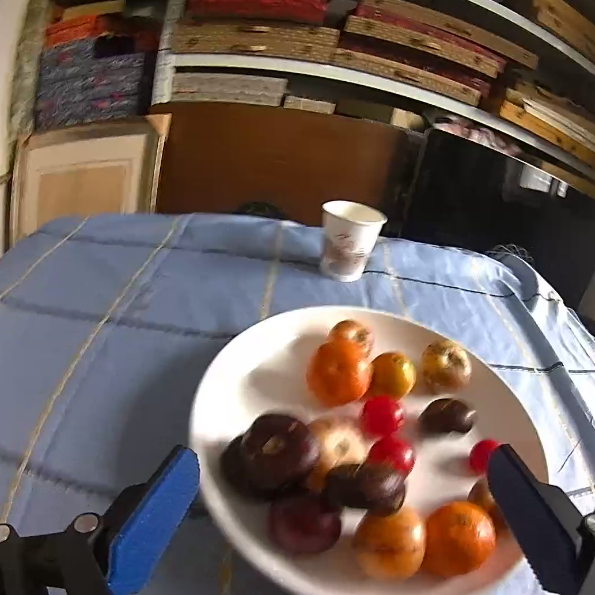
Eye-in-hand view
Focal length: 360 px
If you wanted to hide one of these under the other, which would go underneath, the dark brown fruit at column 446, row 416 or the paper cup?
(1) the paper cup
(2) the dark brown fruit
2
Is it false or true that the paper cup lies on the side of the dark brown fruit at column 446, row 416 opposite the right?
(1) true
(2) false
1
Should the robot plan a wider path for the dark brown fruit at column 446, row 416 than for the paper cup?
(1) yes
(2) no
2
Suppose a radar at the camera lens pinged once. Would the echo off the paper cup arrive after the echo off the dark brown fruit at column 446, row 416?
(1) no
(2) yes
2
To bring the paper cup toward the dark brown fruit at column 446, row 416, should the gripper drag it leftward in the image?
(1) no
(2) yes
1
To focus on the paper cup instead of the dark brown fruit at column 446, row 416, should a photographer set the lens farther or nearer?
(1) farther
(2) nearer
1
